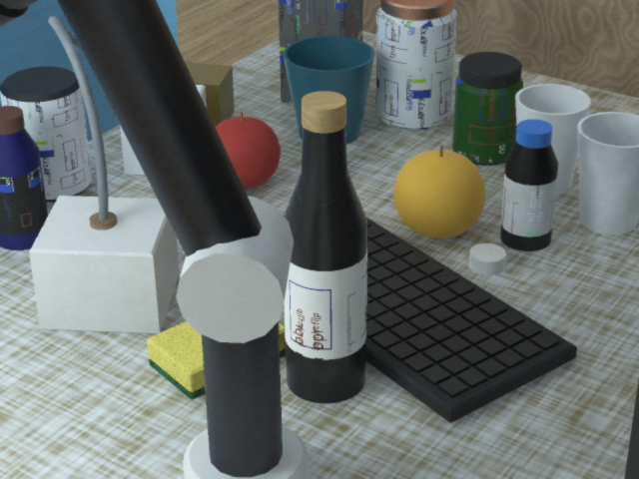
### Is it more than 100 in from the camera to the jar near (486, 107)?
no

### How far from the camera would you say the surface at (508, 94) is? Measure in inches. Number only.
49.2

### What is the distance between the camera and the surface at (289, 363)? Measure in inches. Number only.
38.2

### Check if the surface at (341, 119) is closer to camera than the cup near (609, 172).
yes

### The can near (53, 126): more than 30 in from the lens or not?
yes

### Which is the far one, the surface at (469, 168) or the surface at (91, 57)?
surface at (469, 168)

